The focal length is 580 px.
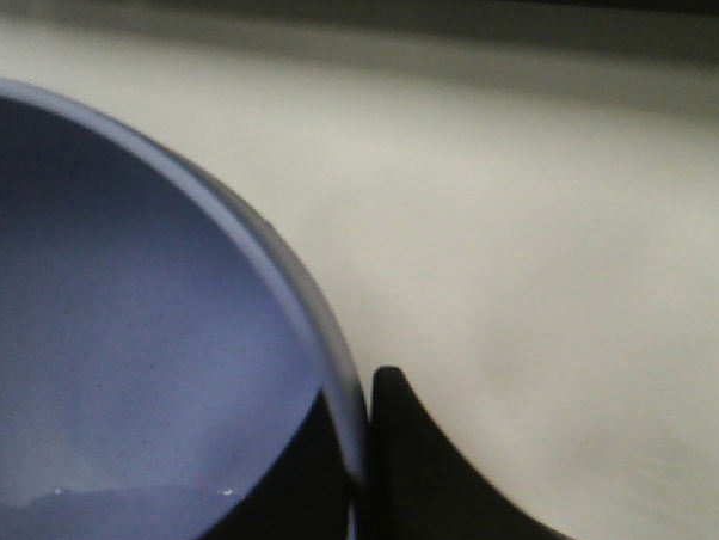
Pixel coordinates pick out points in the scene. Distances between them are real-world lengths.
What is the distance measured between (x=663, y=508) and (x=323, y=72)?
31.7 centimetres

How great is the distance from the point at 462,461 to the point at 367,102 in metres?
0.279

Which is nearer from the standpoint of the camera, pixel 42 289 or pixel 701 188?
pixel 42 289

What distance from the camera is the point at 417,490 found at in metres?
0.074

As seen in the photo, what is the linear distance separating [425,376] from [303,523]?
1.112ft

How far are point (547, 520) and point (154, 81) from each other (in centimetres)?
40.8

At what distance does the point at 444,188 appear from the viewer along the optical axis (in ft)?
1.072

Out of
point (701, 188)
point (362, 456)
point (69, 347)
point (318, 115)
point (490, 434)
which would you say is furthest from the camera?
point (490, 434)

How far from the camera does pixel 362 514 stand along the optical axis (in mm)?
99

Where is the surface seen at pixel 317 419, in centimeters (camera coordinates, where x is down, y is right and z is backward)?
(2.4, -0.7, -9.3)

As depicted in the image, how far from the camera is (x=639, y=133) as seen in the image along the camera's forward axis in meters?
0.261

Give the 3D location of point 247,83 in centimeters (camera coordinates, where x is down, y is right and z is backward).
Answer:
(-12.1, -7.2, -37.6)

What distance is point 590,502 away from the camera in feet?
1.200

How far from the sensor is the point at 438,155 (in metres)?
0.321

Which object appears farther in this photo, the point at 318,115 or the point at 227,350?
the point at 318,115

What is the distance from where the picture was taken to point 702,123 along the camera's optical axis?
0.246m

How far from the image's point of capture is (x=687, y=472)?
0.319 metres

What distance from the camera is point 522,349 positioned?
1.131 feet

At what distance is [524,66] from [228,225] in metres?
0.202

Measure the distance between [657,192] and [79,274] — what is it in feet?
0.792

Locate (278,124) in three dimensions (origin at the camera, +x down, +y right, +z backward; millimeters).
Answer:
(-94, -52, -376)

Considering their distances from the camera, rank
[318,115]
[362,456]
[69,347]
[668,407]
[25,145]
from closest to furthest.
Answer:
[362,456] → [25,145] → [69,347] → [668,407] → [318,115]
